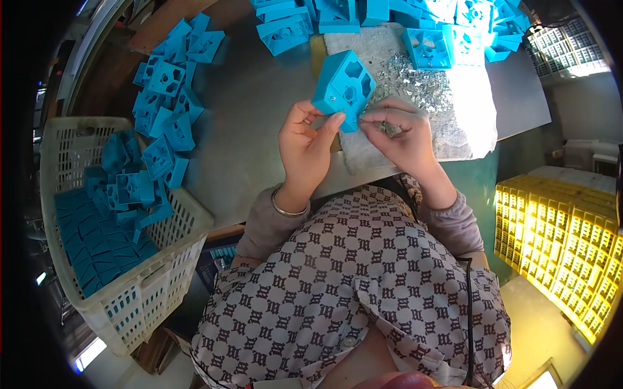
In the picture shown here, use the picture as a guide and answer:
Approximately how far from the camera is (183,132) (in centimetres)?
35.0

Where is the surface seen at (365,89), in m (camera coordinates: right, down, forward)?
(0.056, -0.148, 0.266)

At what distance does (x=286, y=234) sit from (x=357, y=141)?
0.198 m

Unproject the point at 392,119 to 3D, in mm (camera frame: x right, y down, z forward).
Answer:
(79, -86, 229)

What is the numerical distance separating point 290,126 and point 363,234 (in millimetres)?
164

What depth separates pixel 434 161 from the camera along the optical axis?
246 mm

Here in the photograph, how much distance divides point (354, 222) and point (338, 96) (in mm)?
167

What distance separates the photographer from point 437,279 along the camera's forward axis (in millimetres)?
193

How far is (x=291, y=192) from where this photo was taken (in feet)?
0.869

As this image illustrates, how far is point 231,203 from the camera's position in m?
0.424

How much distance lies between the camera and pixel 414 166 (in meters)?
0.247

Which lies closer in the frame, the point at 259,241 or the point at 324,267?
the point at 324,267

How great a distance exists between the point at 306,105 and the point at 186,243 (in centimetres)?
32.2

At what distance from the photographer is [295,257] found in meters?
0.232

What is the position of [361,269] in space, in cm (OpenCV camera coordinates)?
(4.0, 9.8, 22.8)

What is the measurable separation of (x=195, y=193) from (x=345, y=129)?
39.6 cm

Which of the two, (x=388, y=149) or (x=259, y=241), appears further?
(x=259, y=241)

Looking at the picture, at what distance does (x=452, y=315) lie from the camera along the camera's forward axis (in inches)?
6.15

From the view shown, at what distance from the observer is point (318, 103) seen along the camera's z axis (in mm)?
217

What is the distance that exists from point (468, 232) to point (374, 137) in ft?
0.737
